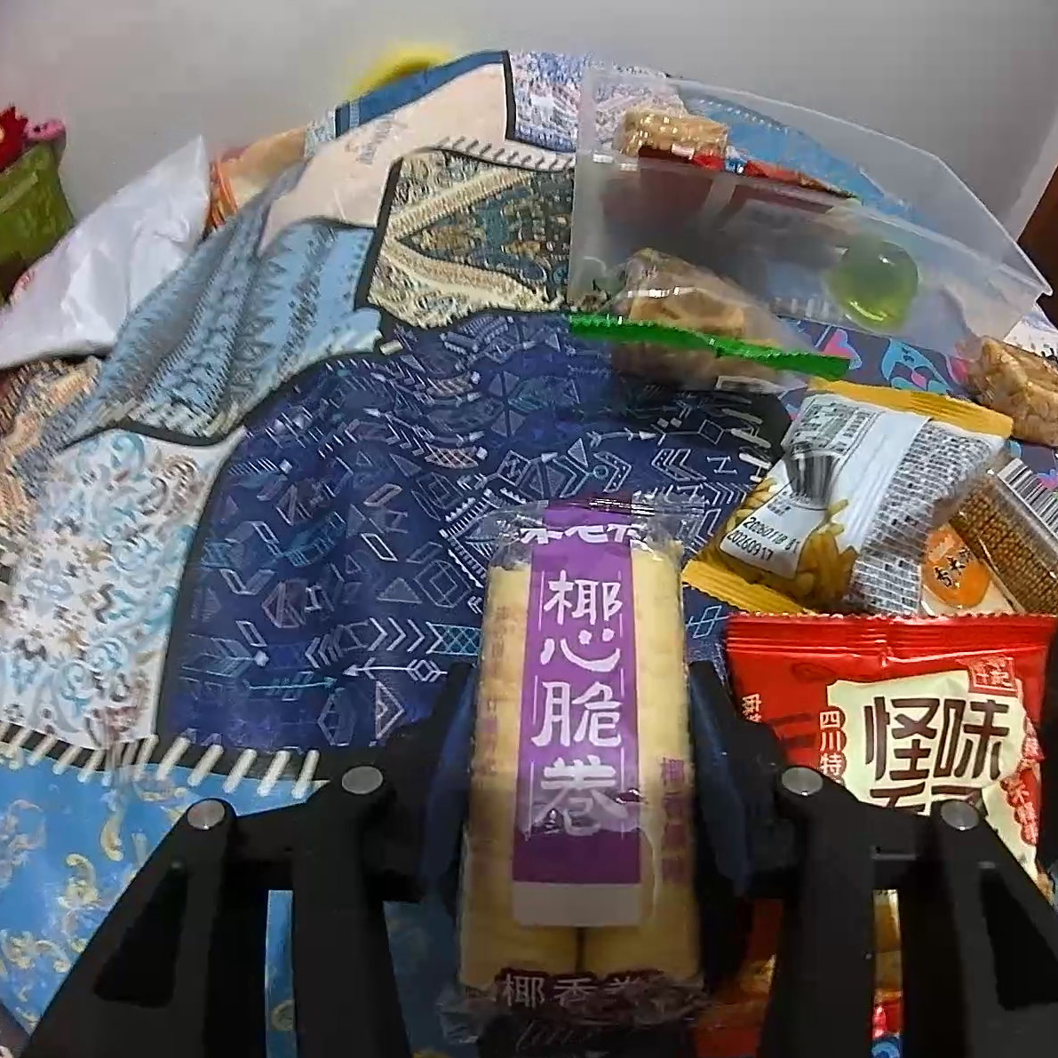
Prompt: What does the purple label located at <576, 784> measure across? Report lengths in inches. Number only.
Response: 0.8

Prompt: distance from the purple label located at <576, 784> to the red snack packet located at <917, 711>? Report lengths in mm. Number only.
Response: 70

